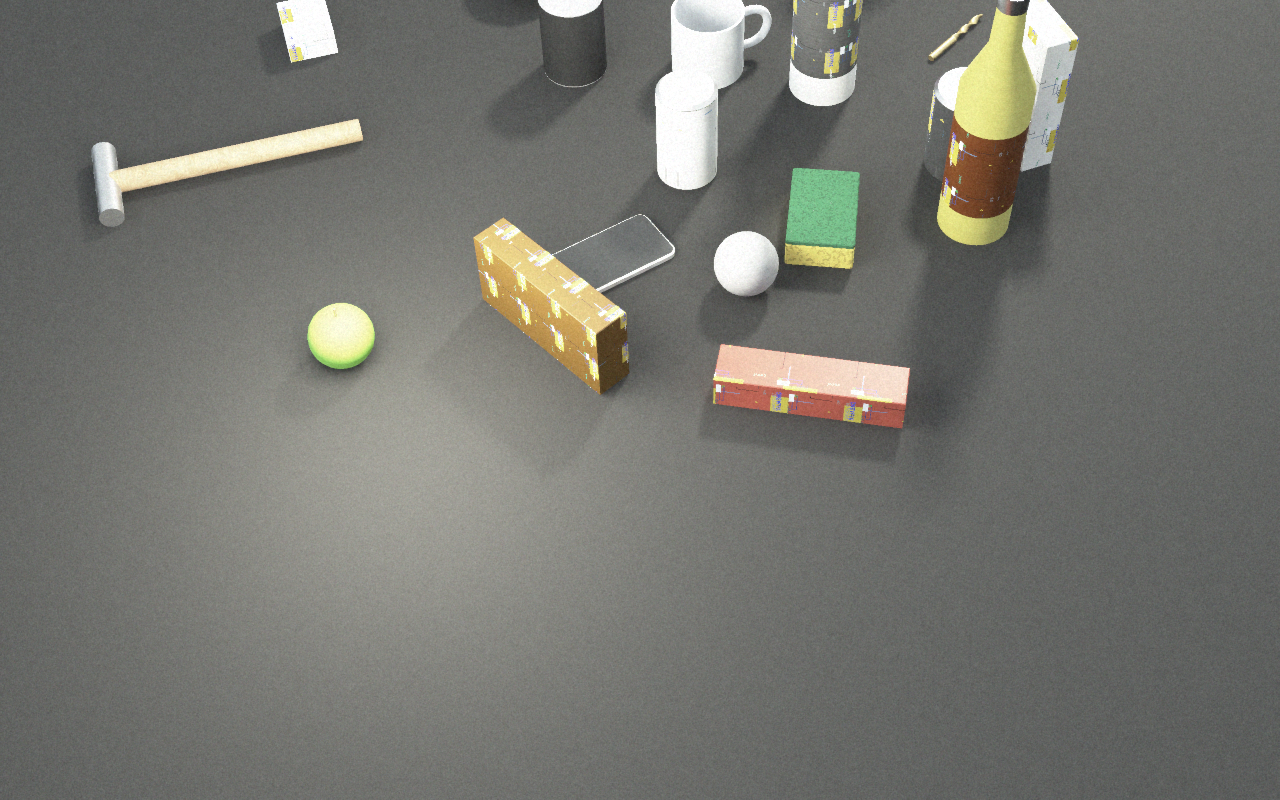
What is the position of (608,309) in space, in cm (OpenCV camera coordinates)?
(-3.0, -8.7, 156.8)

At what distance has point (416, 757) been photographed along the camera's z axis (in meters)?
1.385

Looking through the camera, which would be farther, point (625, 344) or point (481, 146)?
point (481, 146)

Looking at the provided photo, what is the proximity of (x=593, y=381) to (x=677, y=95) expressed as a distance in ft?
1.074

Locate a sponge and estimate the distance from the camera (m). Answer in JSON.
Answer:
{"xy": [822, 218], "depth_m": 1.715}

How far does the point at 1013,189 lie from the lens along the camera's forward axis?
1691 millimetres

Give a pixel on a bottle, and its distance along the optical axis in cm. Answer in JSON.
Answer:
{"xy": [988, 133], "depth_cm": 161.2}

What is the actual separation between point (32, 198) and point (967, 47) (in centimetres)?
108.6

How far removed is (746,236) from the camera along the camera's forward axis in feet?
5.450

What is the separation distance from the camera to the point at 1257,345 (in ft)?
5.377

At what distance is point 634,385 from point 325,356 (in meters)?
0.307

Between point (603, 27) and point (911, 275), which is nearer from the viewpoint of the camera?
point (911, 275)

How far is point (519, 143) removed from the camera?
6.077 feet

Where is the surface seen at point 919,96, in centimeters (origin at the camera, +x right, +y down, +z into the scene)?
(32.2, -34.9, 188.2)

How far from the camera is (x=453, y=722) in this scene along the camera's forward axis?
4.608ft

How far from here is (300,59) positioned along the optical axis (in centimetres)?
195.0

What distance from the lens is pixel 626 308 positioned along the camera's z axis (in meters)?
1.693

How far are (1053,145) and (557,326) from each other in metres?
0.599

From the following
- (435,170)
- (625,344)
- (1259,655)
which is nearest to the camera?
(1259,655)
